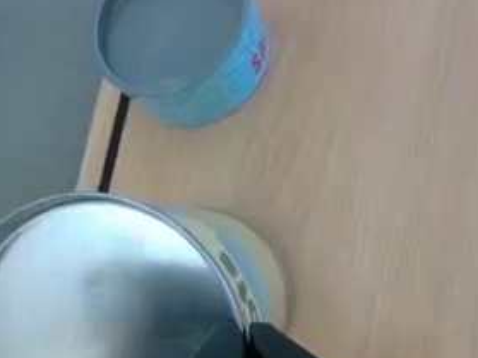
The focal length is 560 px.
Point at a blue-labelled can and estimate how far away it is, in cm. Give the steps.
Position in the image: (180, 26)
Edges: (100, 63), (256, 6)
Apparent size = sqrt((256 - 100)^2 + (63 - 6)^2) = 166 px
Physical size: about 5.9 cm
Distance = focal length * physical size / apparent size = 560 * 5.9 / 166 = 19.9 cm
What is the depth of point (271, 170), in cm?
20.8
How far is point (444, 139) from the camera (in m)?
0.187
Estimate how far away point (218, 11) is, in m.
0.190
